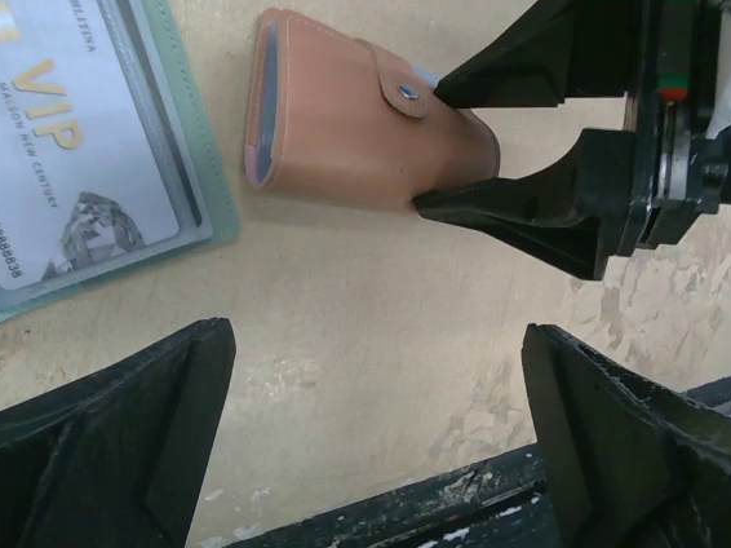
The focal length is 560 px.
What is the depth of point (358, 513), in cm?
27.3
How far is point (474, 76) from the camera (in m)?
0.225
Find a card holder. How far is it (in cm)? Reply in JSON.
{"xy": [358, 141], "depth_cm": 20.6}
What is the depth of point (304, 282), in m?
0.245
